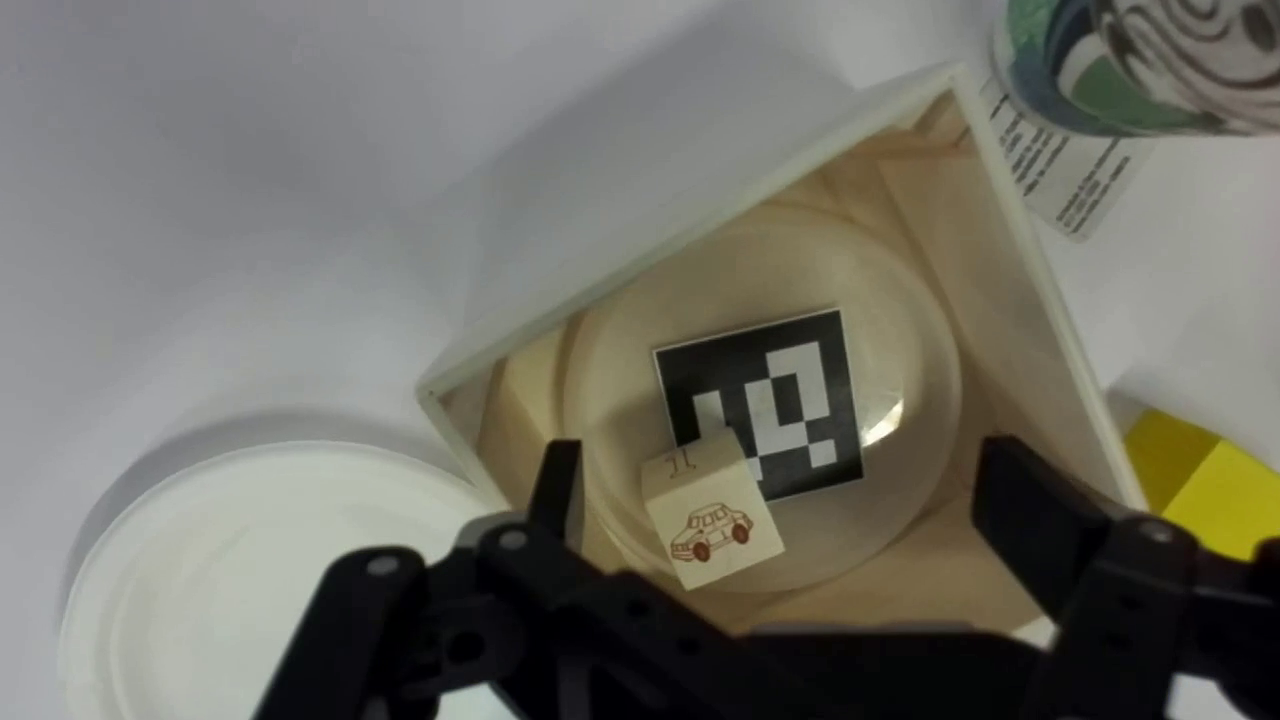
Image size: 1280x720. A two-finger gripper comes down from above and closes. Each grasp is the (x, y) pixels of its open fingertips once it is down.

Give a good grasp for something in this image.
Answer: [[624, 535], [790, 465]]

